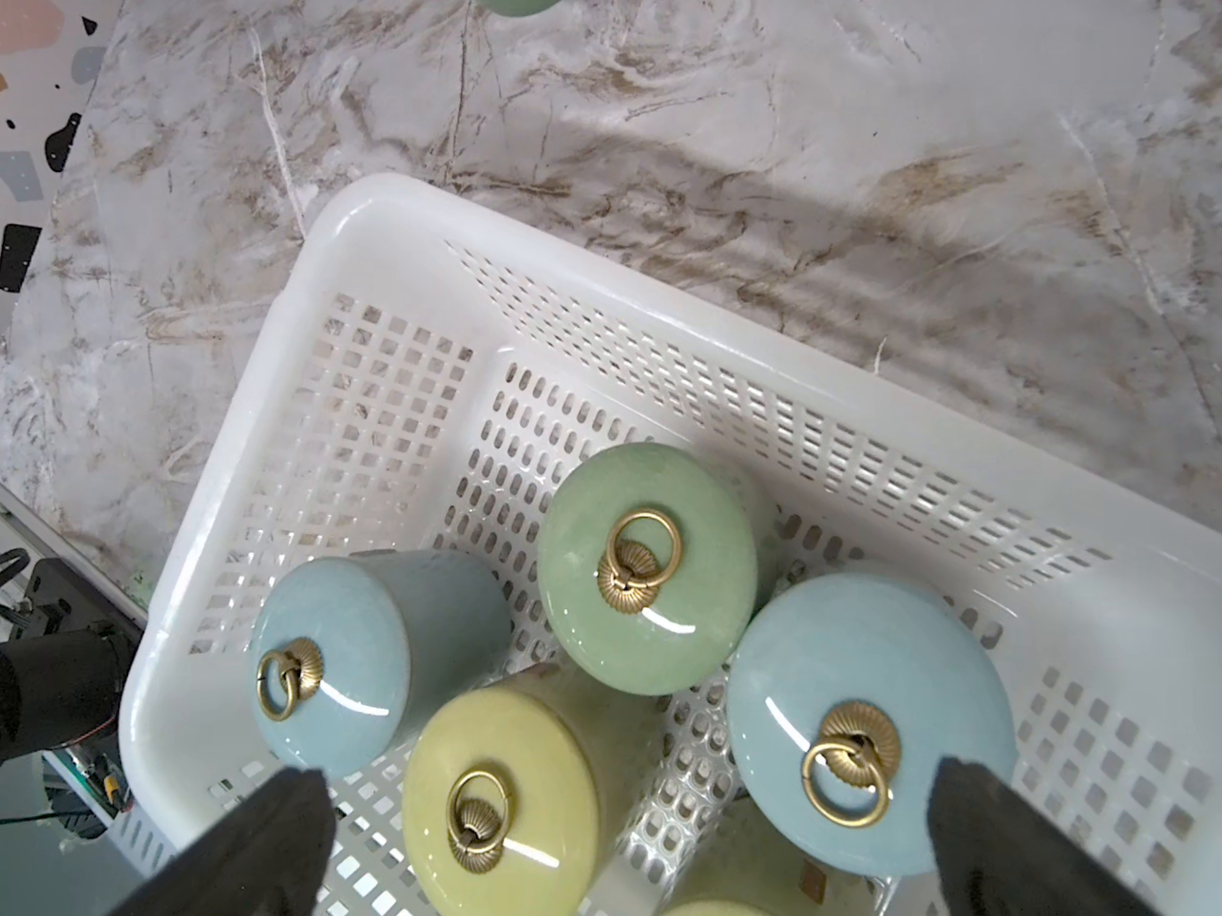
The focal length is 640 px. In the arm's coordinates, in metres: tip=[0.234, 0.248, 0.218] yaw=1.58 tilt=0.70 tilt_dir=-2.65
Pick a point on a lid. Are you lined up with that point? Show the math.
Lid: pixel (859, 657)
Going straight down, the gripper lands at: (766, 665)
Offset right in the image ≈ 0.027 m
Offset up in the image ≈ 0.005 m
Image right, in the arm's axes = (cos(yaw), sin(yaw)) = (cos(1.58), sin(1.58)) = (-0.009, 1.000)
Image up, in the arm's axes = (-sin(yaw), cos(yaw)) = (-1.000, -0.009)
Move = offset right × image right + offset up × image up = 0.027 × (-0.009, 1.000) + 0.005 × (-1.000, -0.009) = (-0.005, 0.027) m
New position = tip + move = (0.234, 0.248) + (-0.005, 0.027) = (0.229, 0.275) m
Distance to move = √((-0.005)² + 0.027²) = 0.027 m
Lined up (within 0.02 m)? 0.027 ≥ 0.02, so no
